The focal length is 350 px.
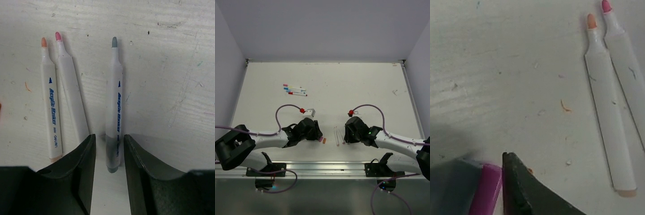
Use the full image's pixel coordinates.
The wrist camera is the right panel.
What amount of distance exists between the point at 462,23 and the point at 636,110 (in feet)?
0.399

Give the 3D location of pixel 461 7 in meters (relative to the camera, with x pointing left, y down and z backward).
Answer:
(0.033, -0.043, -0.147)

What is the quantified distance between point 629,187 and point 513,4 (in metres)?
0.128

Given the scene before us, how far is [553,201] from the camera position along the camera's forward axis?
97 millimetres

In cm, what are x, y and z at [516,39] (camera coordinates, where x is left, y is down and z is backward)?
(1.0, -3.2, -16.6)

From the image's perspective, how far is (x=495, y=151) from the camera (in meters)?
0.169

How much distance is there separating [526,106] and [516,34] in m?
0.036

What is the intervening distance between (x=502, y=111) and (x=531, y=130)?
0.82 inches

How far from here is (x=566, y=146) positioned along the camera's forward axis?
0.642ft

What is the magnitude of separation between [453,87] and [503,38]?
0.033 metres

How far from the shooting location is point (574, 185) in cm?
20.4

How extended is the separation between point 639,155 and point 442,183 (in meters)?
0.134

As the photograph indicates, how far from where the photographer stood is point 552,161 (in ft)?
0.628

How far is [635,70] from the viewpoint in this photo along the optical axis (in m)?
0.206

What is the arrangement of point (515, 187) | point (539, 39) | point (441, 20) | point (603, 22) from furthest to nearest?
point (603, 22)
point (539, 39)
point (441, 20)
point (515, 187)

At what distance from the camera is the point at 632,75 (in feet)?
0.680

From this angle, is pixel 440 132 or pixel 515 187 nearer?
pixel 515 187

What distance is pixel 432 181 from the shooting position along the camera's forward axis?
0.496ft

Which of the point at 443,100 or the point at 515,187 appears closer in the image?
the point at 515,187

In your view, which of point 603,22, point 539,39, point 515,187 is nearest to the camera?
point 515,187

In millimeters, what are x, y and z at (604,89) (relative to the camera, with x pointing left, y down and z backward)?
(-35, -10, -195)

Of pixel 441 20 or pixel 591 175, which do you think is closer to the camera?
pixel 441 20

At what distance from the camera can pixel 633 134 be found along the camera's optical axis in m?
0.227
